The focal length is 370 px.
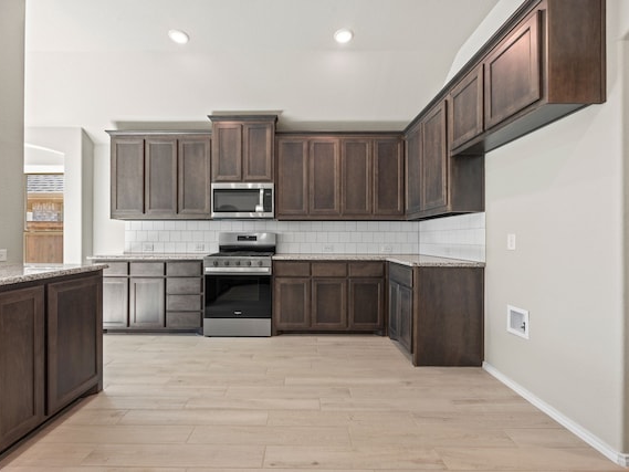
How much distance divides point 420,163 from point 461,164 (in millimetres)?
722

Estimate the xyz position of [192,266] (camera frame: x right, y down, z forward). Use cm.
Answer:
(-142, 36, 426)

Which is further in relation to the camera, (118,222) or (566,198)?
(118,222)

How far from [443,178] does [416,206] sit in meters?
0.83

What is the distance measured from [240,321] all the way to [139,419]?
1958 millimetres

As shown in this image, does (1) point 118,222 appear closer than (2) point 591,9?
No

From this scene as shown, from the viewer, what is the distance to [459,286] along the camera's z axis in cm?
324

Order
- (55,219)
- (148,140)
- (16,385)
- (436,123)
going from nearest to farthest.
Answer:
(16,385) → (436,123) → (148,140) → (55,219)

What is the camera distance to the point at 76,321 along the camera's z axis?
2324 mm

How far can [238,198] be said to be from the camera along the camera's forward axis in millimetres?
4419

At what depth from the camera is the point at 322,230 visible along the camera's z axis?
4.91 meters

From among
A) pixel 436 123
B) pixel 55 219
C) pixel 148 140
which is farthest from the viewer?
pixel 55 219

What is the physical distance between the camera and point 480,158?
10.6 feet

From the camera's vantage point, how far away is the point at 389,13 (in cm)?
327

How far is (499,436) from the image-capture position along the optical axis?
2136 millimetres

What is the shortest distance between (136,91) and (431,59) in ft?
10.8

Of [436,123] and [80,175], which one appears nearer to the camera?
[436,123]

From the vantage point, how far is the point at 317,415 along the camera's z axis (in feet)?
7.66

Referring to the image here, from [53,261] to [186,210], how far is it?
331 centimetres

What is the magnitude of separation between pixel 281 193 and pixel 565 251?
3.02m

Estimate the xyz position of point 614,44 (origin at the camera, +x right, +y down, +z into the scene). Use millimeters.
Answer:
(1531, -980, 1954)

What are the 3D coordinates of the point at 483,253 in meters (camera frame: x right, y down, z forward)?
(1.45, 0.15, 3.24)

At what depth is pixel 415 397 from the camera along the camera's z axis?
262 centimetres
